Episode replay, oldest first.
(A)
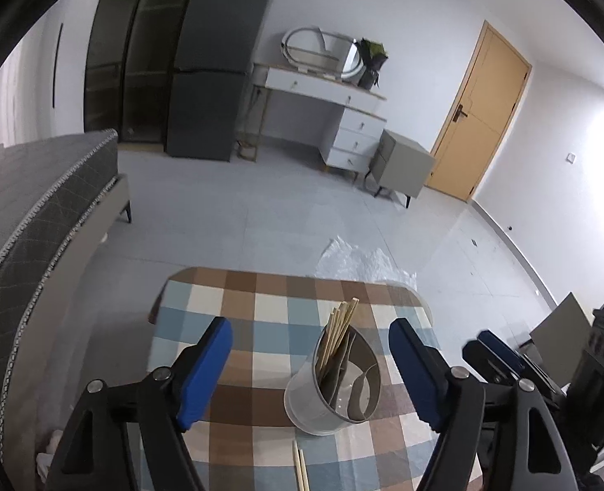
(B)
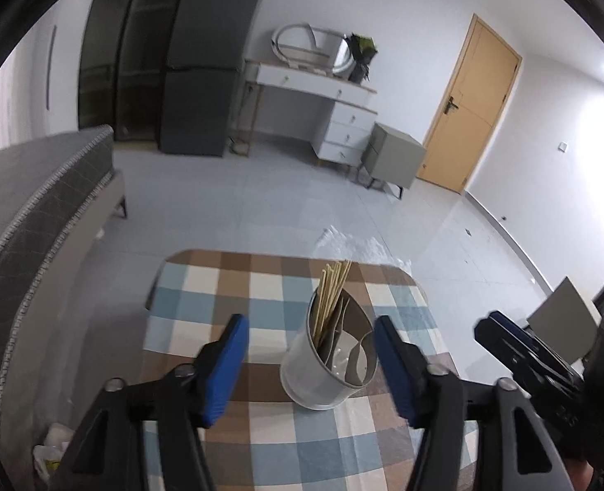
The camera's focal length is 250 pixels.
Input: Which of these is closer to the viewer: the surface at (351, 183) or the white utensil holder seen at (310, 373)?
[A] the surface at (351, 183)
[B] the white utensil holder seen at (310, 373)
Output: B
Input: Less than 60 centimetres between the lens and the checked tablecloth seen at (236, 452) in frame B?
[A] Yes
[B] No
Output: A
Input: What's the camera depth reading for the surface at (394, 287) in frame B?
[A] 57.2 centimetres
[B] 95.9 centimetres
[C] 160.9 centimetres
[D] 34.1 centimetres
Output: A
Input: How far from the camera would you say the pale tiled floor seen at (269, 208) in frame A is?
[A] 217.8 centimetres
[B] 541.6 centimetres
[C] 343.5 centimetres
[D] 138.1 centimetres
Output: D
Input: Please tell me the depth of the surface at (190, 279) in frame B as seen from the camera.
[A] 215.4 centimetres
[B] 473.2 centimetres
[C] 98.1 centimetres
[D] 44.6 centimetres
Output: D
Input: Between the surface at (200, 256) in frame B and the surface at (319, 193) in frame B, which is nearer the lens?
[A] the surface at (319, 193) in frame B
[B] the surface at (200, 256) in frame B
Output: B
